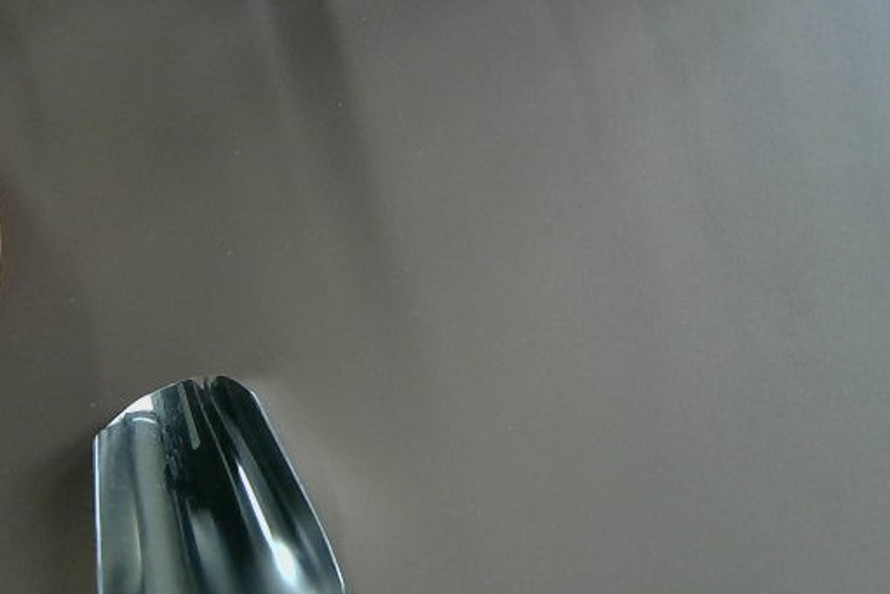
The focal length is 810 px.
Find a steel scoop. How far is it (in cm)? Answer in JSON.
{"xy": [218, 577], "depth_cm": 32.8}
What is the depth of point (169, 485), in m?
0.335
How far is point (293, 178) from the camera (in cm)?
36.3
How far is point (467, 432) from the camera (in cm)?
36.2
